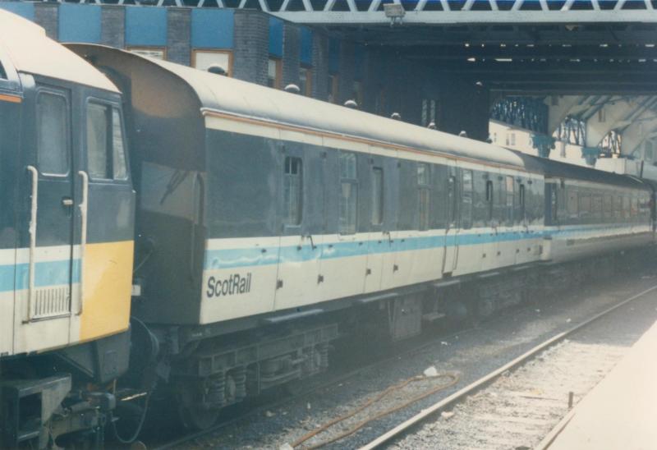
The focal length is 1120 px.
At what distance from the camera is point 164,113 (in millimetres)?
9703

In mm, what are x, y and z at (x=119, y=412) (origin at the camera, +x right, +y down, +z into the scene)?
(-1816, 1630, 9703)

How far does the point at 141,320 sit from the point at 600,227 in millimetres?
23586

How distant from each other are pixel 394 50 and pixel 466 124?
9213 millimetres

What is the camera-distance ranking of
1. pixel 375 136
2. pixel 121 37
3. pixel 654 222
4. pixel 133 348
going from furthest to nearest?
pixel 654 222
pixel 121 37
pixel 375 136
pixel 133 348

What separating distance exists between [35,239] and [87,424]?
1617 mm

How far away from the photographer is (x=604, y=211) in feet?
105

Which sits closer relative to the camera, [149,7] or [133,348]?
[133,348]

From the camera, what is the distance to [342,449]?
10.3 m

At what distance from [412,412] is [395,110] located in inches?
973

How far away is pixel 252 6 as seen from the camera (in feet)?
110

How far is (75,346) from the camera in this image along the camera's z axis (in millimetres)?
8109

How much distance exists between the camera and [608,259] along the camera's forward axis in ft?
117

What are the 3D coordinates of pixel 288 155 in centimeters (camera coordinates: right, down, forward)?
(-41, -72, 1152)

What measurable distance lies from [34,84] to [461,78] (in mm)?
36296

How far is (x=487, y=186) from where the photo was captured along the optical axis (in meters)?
20.0

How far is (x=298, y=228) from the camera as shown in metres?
11.8

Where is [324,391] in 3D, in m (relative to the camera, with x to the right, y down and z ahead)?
(-0.04, 1.97, 13.21)

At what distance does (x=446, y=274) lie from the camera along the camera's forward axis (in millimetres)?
17688

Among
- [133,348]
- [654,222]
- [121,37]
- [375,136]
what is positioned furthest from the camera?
[654,222]

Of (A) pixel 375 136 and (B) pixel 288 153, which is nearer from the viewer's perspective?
(B) pixel 288 153

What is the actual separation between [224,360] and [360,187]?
3.65 metres
